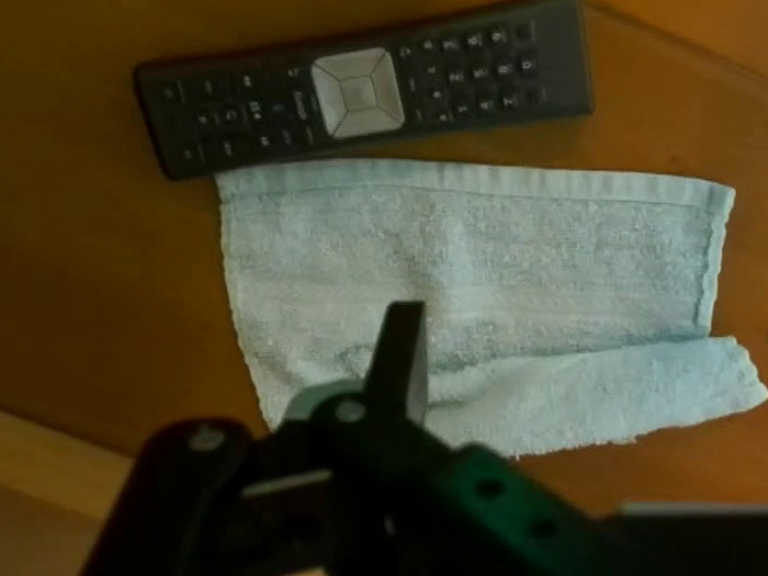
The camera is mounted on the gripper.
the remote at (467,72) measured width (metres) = 0.05
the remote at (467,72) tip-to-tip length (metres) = 0.19
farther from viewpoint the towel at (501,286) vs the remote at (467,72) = towel
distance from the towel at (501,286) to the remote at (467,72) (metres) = 0.11
